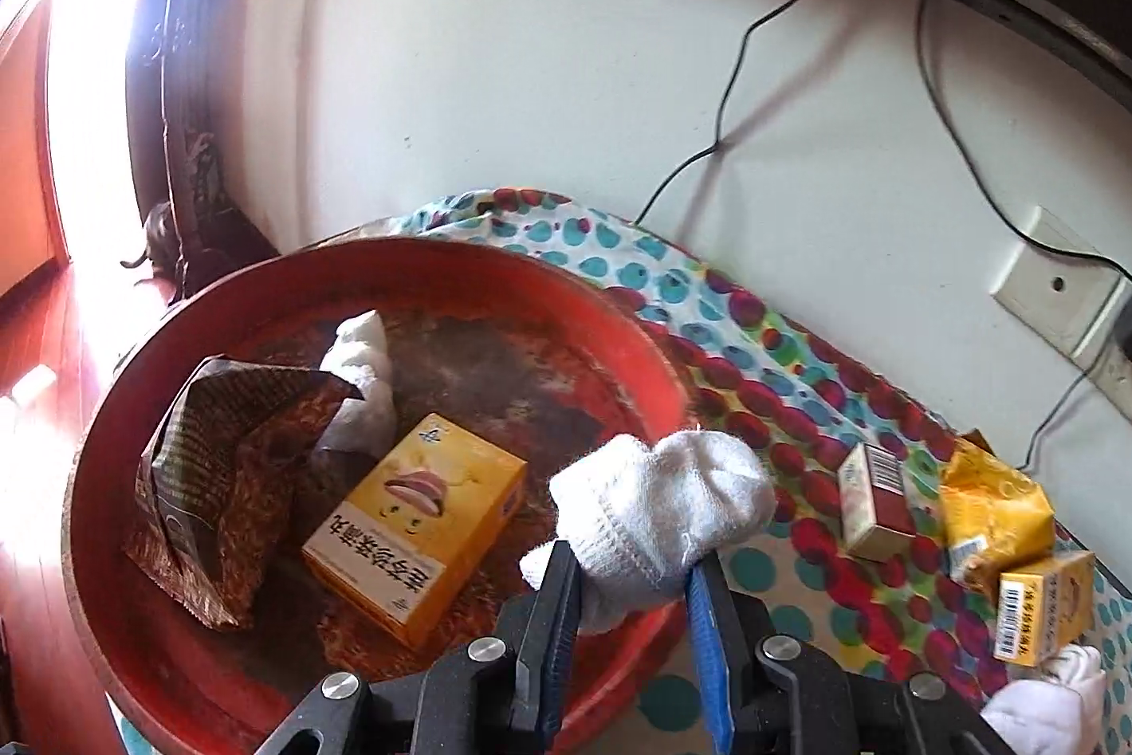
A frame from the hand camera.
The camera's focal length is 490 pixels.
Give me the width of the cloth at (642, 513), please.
approx. 50 mm
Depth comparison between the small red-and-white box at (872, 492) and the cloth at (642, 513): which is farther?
the small red-and-white box
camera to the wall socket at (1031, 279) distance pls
approx. 262 mm
